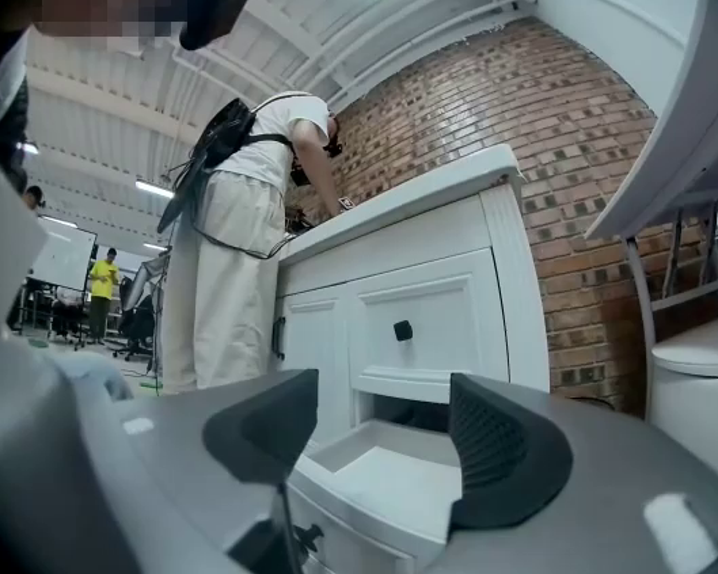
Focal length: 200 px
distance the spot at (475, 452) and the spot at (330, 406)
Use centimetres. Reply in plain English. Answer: The direct distance between the spot at (475, 452) and the spot at (330, 406) works out to 43.4 centimeters.
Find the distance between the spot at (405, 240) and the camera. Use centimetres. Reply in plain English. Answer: Seen from the camera, the spot at (405, 240) lies at a depth of 35.1 centimeters.
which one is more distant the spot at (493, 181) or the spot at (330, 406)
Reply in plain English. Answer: Of the two, the spot at (493, 181) and the spot at (330, 406), the farther is the spot at (330, 406).
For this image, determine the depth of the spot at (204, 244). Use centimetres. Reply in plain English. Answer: The camera is separated from the spot at (204, 244) by 52.0 centimeters.
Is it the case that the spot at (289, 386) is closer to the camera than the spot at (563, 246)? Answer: Yes.
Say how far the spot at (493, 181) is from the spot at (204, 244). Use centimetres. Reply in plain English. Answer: The direct distance between the spot at (493, 181) and the spot at (204, 244) works out to 70.4 centimeters.
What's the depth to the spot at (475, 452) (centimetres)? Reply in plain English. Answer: The camera sees the spot at (475, 452) at a depth of 6.5 centimeters.
